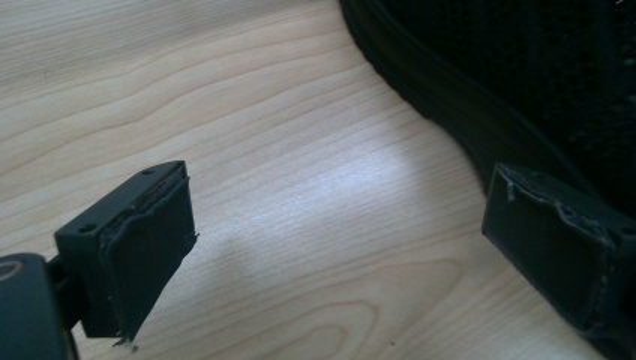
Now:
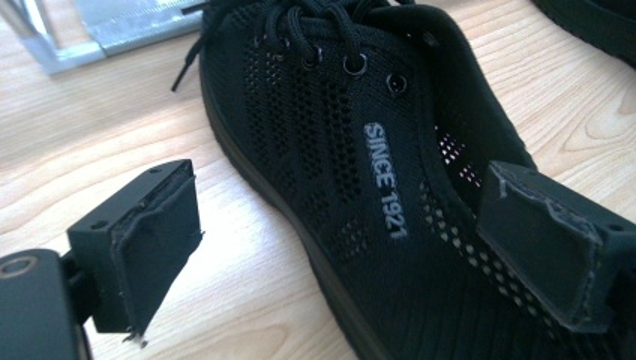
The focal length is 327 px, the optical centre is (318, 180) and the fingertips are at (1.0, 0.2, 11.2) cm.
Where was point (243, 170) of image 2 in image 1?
[399, 71]
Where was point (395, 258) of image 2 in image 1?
out of view
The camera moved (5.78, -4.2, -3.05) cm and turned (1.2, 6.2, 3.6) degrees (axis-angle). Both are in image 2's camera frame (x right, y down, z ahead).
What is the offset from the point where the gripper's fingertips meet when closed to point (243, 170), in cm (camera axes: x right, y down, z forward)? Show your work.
Same point in image 1: (399, 71)
Lens distortion: small
With the camera's turn undone = (399, 71) rotated by (-1.2, -6.2, -3.6) degrees = (355, 77)
Parallax in x = 355 - 243 = 112 px
Pixels from centre = 355 - 318 = 37 px
Depth = (focal length * move right - pixels from centre * move ahead) / parallax = (327 * 5.78 - 37 * (-3.05)) / 112 = (1890.06 - (-112.85)) / 112 = 2002.91 / 112 = 17.9 cm
Right of the camera = (x - centre x) * depth / focal length = (243 - 318) * 17.9 / 327 = -4.1 cm
Down from the camera = (y - centre y) * depth / focal length = (170 - 180) * 17.9 / 327 = -0.5 cm
From the fingertips = (right, down, depth) - fingertips = (-4.1, -0.5, 17.9) - (1.0, 0.2, 11.2) = (-5.1, -0.7, 6.7) cm
Between the fingers? no
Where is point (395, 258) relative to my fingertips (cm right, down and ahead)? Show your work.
Same point in image 1: out of view, so can't triangulate
Estimated depth ~ 13.3 cm
Right of the camera = (x - centre x) * depth / focal length = (395 - 318) * 13.3 / 327 = 3.1 cm
Down from the camera = (y - centre y) * depth / focal length = (258 - 180) * 13.3 / 327 = 3.2 cm
From the fingertips = (right, down, depth) - fingertips = (3.1, 3.2, 13.3) - (1.0, 0.2, 11.2) = (2.1, 3.0, 2.1) cm
Between the fingers? no
